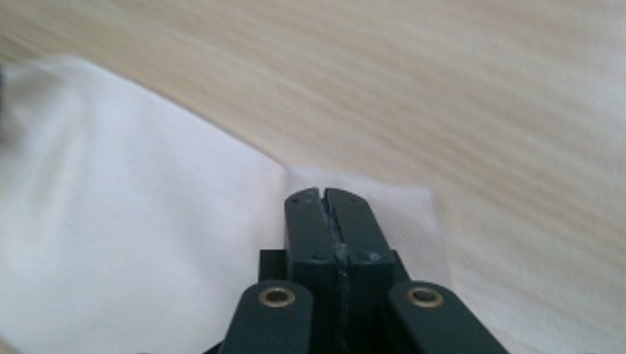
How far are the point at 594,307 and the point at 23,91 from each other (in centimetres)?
19.8

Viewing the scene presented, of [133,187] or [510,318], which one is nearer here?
[510,318]

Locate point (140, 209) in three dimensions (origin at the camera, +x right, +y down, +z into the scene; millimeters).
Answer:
(-53, 10, 132)

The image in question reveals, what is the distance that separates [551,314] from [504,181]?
1.43 inches

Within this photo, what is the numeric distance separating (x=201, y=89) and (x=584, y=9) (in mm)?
129

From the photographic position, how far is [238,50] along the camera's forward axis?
0.163m

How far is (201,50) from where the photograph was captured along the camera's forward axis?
165 mm

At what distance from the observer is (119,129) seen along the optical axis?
15.0cm

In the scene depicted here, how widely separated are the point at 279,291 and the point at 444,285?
0.056 metres

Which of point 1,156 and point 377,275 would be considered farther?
point 1,156

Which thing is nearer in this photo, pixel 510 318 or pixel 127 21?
pixel 510 318

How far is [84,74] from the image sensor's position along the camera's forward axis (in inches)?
6.58

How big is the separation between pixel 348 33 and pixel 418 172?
6.1 centimetres

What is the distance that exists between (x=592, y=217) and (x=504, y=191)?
0.84 inches

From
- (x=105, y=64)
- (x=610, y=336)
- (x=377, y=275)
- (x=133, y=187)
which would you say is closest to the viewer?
(x=377, y=275)

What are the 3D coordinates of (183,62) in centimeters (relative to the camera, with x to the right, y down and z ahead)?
(-4.8, -4.2, 16.3)

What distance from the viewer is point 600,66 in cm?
13.9

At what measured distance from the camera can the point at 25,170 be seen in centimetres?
14.6

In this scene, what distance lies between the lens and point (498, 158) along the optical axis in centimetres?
12.7

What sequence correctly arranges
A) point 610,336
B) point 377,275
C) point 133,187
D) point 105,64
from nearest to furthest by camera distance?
point 377,275
point 610,336
point 133,187
point 105,64

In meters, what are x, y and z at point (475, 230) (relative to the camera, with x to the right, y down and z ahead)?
(0.042, 0.014, 0.117)

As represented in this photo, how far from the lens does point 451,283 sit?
0.111 meters

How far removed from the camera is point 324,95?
147 millimetres
